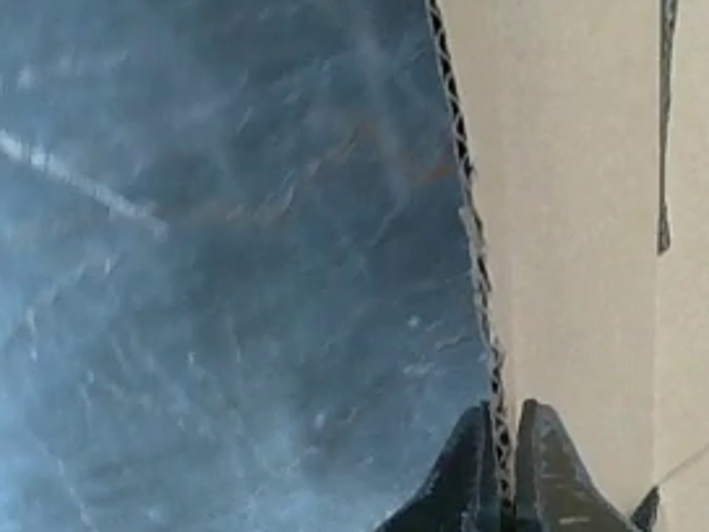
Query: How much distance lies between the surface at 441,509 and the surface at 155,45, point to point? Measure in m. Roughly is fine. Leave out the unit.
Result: 0.21
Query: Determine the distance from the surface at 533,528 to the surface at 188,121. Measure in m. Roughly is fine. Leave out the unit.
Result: 0.21
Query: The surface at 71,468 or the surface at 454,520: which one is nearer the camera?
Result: surface at 454,520
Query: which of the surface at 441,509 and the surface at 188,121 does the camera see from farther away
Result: surface at 188,121
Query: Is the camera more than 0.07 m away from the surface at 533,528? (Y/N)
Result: Y
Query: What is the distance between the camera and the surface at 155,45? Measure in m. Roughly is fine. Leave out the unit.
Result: 0.28
